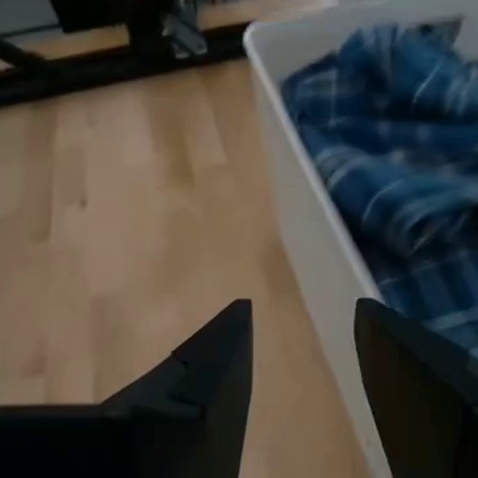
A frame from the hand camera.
[request] Compute the distance between the fingertips and the plaid cloth seen at x=473, y=211. Reply in plain English.
[reply] The gap is 125 mm.
